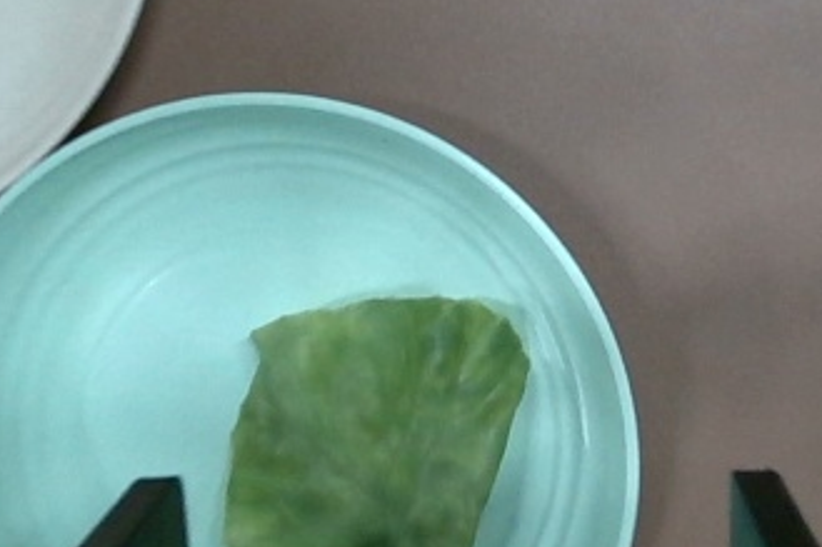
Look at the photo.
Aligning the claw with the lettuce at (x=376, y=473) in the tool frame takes 2.7 cm to the left and 3.7 cm down.
